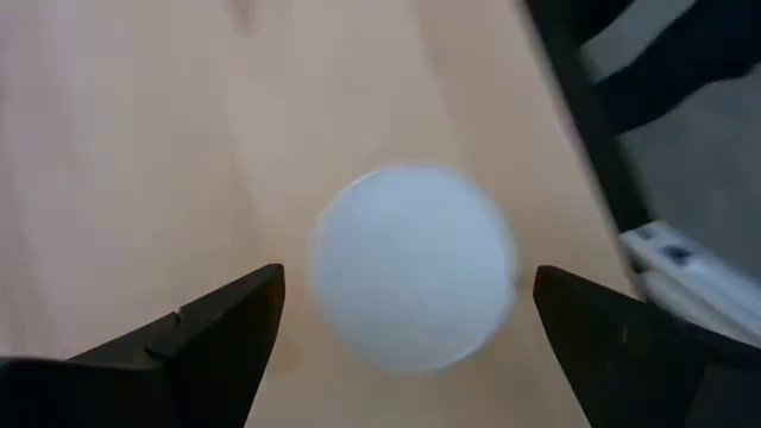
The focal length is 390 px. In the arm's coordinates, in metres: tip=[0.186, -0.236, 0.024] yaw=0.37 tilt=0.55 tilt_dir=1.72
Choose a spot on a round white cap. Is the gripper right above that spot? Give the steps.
Round white cap: at (414, 268)
Where the gripper would land: (418, 284)
Gap right in the image ≈ -0.006 m
Gap up in the image ≈ 0.003 m
Image right, in the arm's axes = (cos(yaw), sin(yaw)) = (cos(0.37), sin(0.37)) = (0.932, 0.362)
Image up, in the arm's axes = (-sin(yaw), cos(yaw)) = (-0.362, 0.932)
Move = gap right · image right + gap up · image up = -0.006 · (0.932, 0.362) + 0.003 · (-0.362, 0.932) = (-0.007, 0.001) m
New position = tip + move = (0.186, -0.236) + (-0.007, 0.001) = (0.179, -0.235) m
Distance to move = √((-0.007)² + 0.001²) = 0.007 m
Lined up (within 0.02 m)? 0.007 < 0.02, so yes
